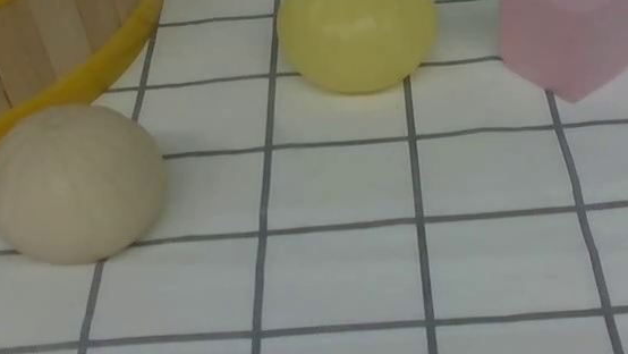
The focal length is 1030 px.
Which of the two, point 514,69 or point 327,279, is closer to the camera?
point 327,279

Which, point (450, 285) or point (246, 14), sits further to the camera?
point (246, 14)

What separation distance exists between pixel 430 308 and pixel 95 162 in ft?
0.347

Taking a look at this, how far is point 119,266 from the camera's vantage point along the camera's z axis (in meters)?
0.313

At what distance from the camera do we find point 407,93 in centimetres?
36.1

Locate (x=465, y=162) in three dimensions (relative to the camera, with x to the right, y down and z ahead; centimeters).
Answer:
(4.9, -0.5, 33.1)

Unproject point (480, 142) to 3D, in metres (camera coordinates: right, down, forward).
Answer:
(0.055, -0.011, 0.337)

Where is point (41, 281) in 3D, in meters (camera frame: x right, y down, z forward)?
(-0.082, 0.032, 0.312)

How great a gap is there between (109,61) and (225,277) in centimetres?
11.6

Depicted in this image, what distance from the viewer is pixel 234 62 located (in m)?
0.386

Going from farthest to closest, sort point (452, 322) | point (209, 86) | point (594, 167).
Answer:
point (209, 86) > point (594, 167) > point (452, 322)

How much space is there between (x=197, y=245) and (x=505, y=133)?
108 mm

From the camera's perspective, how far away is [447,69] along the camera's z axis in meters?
0.368

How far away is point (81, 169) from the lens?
30.1cm

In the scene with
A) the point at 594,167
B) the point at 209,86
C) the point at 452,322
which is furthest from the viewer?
the point at 209,86

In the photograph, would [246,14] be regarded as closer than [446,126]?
No

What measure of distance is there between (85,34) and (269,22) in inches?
2.90

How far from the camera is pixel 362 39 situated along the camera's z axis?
0.350 m

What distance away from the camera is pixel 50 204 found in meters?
0.301

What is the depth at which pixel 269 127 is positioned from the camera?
355 mm

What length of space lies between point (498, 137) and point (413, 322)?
83mm

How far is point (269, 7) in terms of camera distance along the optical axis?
1.351 feet
